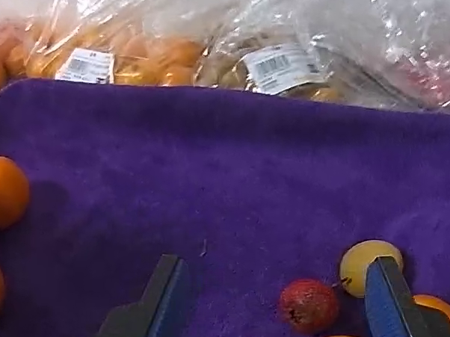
**In the real world, how wide is the small red fruit?**
0.025 m

**The purple towel or the small red fruit: which one is farther away from the camera?**
the purple towel

